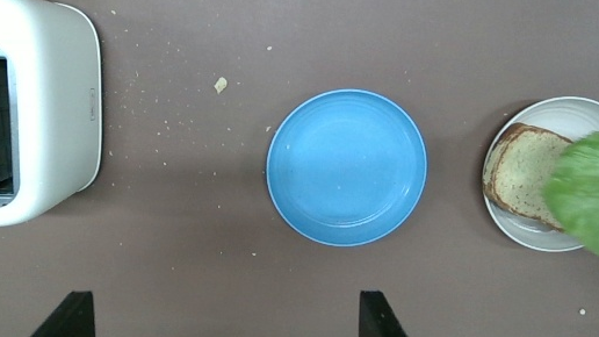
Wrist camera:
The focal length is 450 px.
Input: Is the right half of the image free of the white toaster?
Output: yes
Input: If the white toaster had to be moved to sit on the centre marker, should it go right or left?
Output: right
